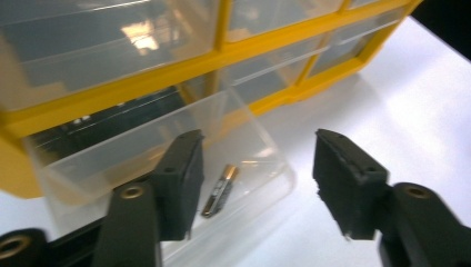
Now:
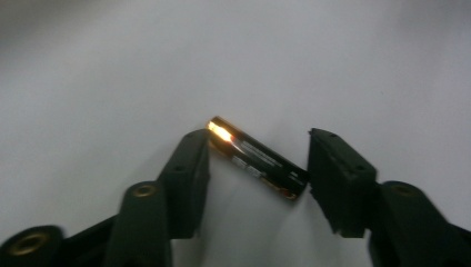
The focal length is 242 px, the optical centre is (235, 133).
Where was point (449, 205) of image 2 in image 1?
out of view
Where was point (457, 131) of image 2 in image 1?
out of view
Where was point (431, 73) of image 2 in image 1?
out of view
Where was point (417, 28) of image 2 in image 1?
out of view
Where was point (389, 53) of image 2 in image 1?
out of view
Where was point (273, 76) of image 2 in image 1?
hidden
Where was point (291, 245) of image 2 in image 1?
out of view
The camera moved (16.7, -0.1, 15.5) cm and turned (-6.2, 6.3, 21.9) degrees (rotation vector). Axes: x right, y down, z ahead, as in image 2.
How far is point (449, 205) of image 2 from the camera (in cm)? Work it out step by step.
Same point in image 1: out of view, so can't triangulate
Depth by eye: about 11.7 cm
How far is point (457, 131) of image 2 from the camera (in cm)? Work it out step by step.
Same point in image 1: out of view, so can't triangulate
Depth by eye: about 13.7 cm
